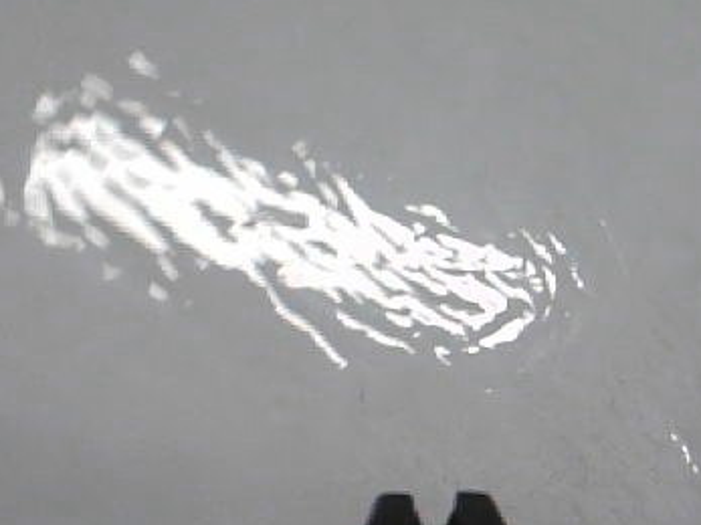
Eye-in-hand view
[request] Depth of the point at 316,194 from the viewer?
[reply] Roughly 9.9 in from the viewpoint.
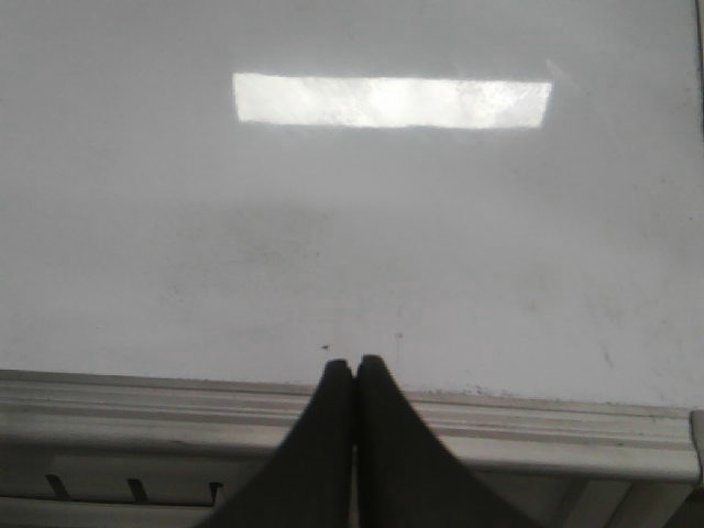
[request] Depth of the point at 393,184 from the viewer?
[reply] Roughly 7.2 in from the viewpoint.
